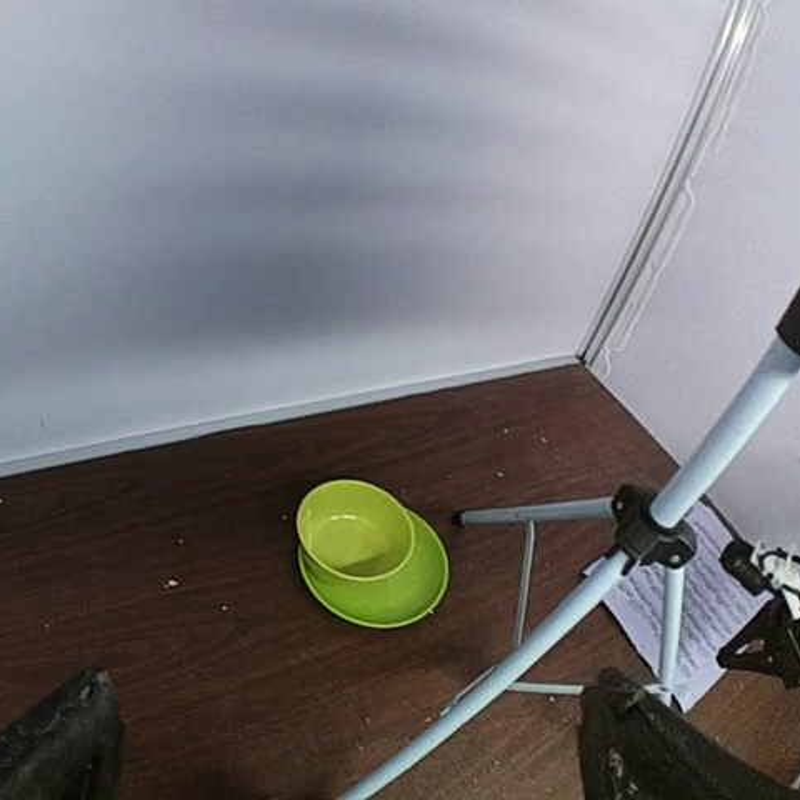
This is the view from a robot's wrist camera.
How far must I push the gripper forward so the fingertips line up with the tripod leg at 607,574? Use a full sentence.
Along the tool axis, the tripod leg at 607,574 sits beyond the tool tip by 164 mm.
Should you shift left or right to be lined up with the tripod leg at 607,574? Use a full sentence.
The lateral correction needed for the tripod leg at 607,574 is to the right.
